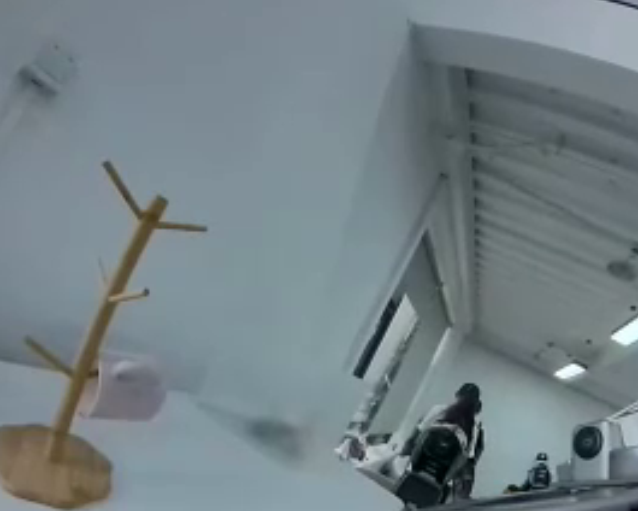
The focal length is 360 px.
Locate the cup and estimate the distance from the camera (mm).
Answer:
(128,391), 388 mm

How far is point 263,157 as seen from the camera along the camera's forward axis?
1.146 metres

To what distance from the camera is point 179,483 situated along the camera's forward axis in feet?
1.468

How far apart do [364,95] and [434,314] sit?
313.5 cm

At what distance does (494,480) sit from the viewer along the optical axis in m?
3.383

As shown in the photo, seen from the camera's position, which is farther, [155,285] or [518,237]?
[518,237]

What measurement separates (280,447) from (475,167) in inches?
92.38

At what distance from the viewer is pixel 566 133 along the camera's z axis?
175.5 centimetres

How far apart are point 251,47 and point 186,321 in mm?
775

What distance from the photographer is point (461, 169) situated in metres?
2.320

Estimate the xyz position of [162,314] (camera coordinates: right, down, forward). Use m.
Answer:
(-0.435, 0.147, 0.986)

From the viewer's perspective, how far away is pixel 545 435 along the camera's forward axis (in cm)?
345.5

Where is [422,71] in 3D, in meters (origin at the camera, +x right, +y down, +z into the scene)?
(0.471, -0.921, 1.740)

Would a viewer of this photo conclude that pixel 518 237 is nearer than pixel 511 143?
No

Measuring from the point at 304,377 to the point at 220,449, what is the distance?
0.814ft

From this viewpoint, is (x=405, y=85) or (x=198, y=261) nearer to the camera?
(x=198, y=261)

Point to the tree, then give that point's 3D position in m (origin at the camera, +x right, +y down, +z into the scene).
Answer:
(90,348), at (-0.258, 0.089, 0.375)

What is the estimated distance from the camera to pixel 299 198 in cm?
134.1

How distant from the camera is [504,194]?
2.490m
